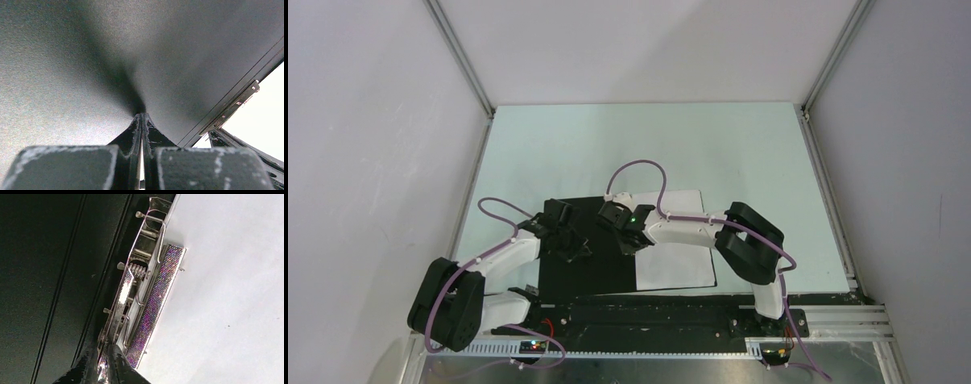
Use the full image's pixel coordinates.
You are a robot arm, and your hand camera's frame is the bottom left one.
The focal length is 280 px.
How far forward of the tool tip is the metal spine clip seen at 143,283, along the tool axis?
roughly 2.1 cm
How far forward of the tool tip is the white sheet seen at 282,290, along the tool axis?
roughly 2.3 cm
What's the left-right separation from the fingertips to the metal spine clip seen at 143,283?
2.1 cm to the right
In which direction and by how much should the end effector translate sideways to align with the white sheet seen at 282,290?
9.5 cm to the right
